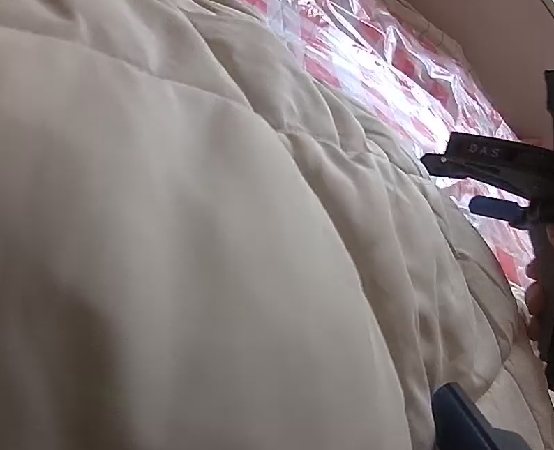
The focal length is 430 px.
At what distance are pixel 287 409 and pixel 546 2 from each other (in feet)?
4.822

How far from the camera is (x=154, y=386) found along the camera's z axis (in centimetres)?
4.6

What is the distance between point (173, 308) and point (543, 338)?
0.245 metres

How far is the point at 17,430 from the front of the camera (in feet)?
0.123

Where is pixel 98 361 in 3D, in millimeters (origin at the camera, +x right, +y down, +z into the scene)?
(-20, 15, 44)

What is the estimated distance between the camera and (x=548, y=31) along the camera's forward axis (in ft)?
3.509

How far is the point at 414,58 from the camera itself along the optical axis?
807 mm

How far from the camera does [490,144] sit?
25.1 centimetres

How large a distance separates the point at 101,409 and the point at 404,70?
0.852 metres

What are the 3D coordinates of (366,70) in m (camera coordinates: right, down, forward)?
(0.137, -0.239, 0.621)

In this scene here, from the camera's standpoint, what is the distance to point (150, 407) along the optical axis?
45 millimetres

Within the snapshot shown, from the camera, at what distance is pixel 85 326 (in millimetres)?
44

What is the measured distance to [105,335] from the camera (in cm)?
4.5

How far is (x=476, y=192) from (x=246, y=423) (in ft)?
2.073

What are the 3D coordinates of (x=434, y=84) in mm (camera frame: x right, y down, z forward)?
(328, -300, 825)

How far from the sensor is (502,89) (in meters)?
1.217

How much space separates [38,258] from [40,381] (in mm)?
14
